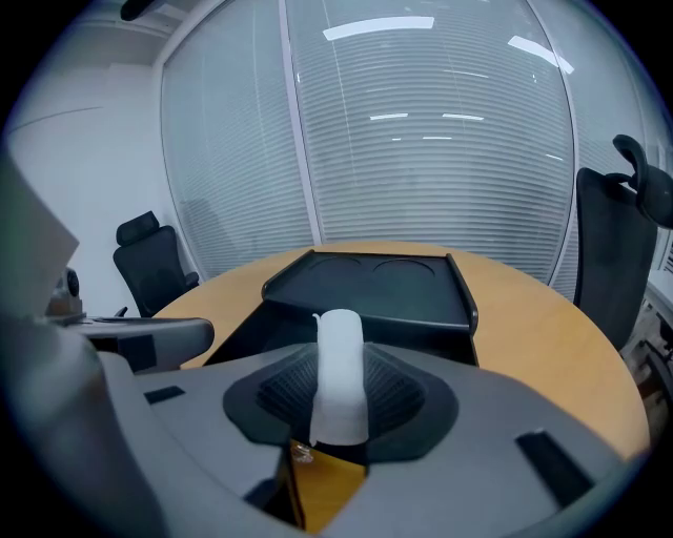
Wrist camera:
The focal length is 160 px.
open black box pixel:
(405, 282)
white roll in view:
Y
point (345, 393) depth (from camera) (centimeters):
8.9
